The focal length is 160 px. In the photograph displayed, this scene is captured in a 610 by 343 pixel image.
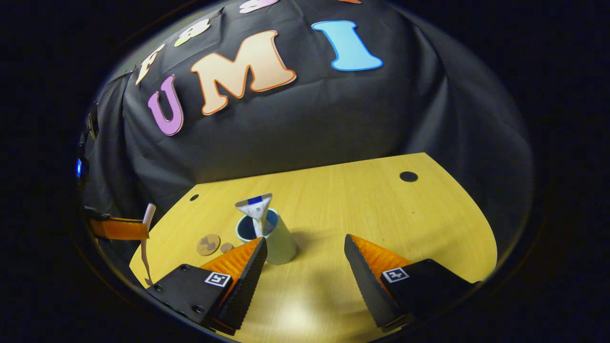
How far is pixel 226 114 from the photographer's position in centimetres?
43.0

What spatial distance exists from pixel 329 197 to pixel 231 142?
1.315 ft

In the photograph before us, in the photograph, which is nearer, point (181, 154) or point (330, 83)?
point (330, 83)

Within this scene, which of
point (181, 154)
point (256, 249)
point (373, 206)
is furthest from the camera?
point (181, 154)

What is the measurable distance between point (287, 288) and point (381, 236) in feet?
0.603

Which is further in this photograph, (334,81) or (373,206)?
(334,81)

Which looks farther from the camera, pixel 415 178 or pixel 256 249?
pixel 415 178

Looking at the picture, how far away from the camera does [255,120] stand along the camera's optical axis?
44.2cm

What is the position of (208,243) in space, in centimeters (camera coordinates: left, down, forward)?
(23.2, 18.4, 27.7)

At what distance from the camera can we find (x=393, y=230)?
0.222 meters

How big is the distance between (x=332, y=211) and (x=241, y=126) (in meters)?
0.410

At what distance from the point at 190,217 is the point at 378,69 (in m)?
0.786

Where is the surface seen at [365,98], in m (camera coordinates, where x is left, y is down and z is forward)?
(-0.173, -0.252, 0.366)

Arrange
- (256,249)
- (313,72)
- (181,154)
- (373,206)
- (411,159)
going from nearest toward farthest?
(256,249)
(373,206)
(313,72)
(411,159)
(181,154)

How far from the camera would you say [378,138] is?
1.432 feet

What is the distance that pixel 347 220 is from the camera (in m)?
0.280

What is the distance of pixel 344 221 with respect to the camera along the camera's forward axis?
27.9 cm

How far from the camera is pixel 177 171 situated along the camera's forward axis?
57.9 cm

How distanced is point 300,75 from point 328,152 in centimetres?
29.1

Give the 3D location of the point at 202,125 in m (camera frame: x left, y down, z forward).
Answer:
(0.386, -0.215, 0.448)

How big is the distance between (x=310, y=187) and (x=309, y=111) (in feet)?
0.821

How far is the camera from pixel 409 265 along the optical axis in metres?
0.065

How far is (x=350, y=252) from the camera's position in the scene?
12.1 cm
